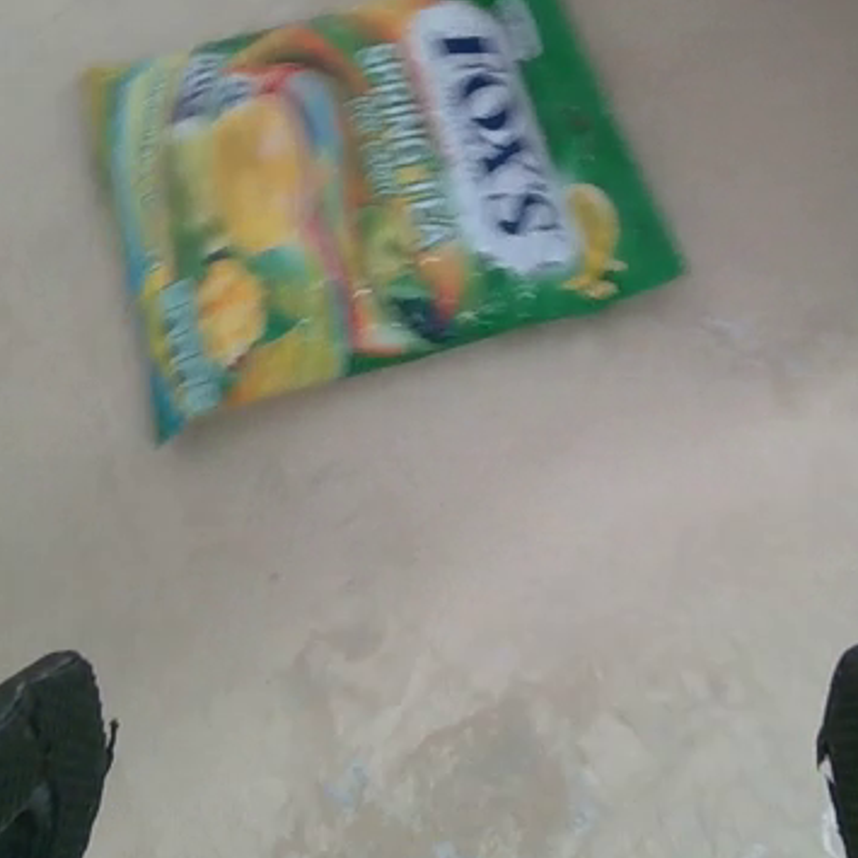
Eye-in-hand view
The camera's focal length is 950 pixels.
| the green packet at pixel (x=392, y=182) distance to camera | 28.3 centimeters |
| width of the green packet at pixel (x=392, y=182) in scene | 15.9 centimeters |
